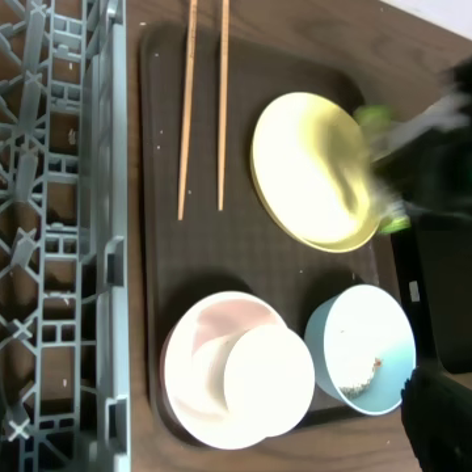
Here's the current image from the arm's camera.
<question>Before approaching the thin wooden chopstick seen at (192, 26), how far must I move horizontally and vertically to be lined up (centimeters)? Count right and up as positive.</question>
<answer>[-1.4, 7.4]</answer>
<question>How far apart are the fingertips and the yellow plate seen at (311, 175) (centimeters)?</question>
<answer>41.9</answer>
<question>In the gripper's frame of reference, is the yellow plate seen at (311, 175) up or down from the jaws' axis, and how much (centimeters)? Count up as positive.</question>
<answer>-7.7</answer>
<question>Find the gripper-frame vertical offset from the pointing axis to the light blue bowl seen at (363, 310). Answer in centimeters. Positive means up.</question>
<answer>-18.9</answer>
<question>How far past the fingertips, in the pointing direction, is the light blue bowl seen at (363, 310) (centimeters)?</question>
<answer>29.0</answer>
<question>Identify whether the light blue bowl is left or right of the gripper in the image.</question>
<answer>right</answer>
